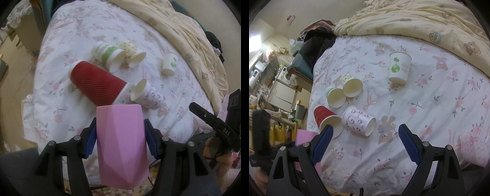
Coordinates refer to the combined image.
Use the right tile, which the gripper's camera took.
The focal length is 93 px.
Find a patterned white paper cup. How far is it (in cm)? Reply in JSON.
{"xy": [358, 120], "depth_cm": 21.8}
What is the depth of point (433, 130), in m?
0.159
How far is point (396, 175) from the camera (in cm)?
15.4
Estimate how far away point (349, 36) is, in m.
0.623
